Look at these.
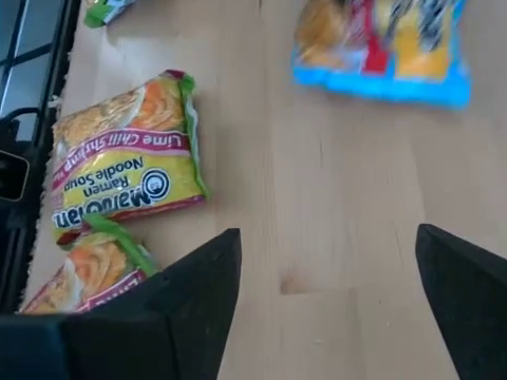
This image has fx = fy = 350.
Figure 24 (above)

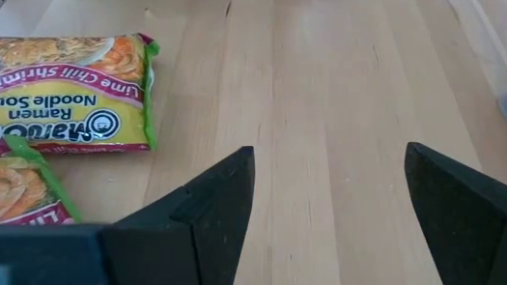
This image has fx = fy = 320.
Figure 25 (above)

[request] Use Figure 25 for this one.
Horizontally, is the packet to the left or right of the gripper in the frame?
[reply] Left.
